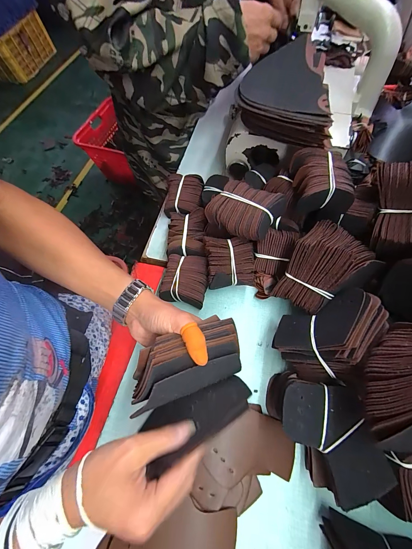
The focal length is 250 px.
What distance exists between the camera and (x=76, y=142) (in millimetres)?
1437

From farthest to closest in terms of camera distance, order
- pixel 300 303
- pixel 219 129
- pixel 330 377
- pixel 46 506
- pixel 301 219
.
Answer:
pixel 219 129, pixel 301 219, pixel 300 303, pixel 330 377, pixel 46 506

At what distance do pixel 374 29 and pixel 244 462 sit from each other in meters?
0.72

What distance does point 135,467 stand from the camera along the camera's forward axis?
221 millimetres

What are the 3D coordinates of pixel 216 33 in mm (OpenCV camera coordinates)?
(20, -416, 421)

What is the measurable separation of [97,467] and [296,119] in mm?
463

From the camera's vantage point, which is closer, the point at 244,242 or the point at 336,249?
the point at 336,249

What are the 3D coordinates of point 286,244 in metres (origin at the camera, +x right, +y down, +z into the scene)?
(0.136, -0.050, 0.404)

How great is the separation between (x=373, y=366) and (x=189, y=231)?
36.0 cm

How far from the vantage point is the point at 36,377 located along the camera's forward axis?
0.27 m

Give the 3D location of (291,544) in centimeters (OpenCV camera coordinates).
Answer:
(11.2, 34.9, 31.3)

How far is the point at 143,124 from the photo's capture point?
0.66 m

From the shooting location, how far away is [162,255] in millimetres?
518

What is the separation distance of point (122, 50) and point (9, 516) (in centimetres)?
57.1

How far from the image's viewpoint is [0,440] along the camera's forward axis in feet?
0.76

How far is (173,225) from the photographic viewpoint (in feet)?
1.61

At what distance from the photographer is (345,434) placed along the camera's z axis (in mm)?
282

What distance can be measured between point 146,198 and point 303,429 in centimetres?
146.6

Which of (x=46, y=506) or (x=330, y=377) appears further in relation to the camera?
(x=330, y=377)

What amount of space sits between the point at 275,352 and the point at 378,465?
0.599 feet

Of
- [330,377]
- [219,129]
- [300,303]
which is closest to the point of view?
[330,377]

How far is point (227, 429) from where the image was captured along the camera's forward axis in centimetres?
35.0

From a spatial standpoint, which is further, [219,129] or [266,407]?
[219,129]
